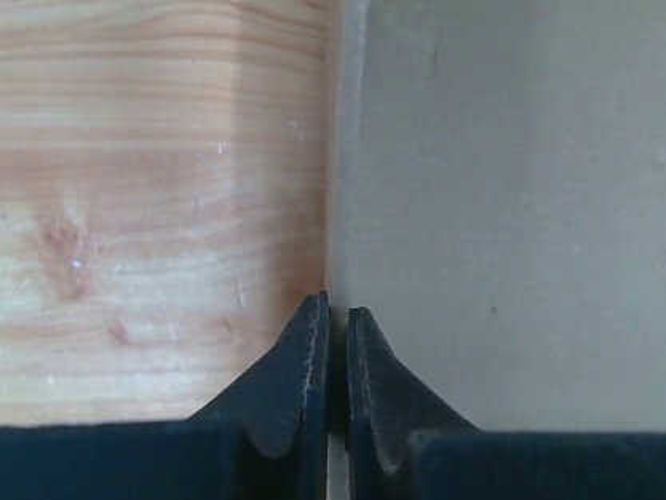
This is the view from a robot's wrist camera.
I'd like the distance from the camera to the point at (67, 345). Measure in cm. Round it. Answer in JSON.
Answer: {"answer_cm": 21}
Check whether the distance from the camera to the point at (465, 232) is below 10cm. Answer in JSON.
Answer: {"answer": false}
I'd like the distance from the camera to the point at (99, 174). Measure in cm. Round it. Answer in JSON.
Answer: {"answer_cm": 20}
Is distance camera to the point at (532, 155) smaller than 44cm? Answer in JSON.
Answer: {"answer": true}
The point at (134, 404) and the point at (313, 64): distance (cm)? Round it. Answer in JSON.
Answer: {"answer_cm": 13}
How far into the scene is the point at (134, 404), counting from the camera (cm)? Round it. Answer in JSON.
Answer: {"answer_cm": 21}
